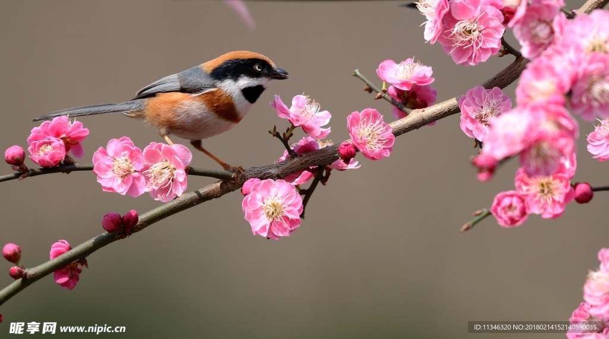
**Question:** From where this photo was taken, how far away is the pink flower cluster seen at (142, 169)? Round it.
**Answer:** 10 in, roughly.

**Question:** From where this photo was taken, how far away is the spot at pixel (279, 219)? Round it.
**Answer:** 10 in, roughly.

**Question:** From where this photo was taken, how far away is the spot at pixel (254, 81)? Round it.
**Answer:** 13 in, roughly.

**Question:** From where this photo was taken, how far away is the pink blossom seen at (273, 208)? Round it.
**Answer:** 10 in, roughly.

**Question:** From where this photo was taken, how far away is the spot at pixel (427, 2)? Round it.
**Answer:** 11 in, roughly.

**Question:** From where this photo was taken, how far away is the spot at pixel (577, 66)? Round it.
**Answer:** 8 in, roughly.

